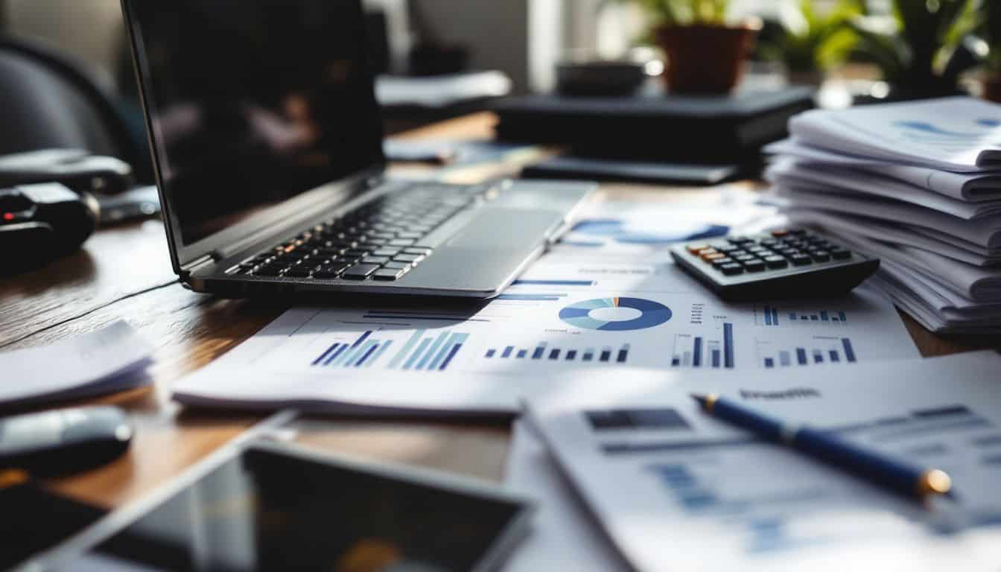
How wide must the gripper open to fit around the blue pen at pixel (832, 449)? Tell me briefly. The span of the blue pen at pixel (832, 449) from edge to edge is 0.012 m.
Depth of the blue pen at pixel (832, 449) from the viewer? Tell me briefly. The range from the camera to the blue pen at pixel (832, 449) is 0.497 m.
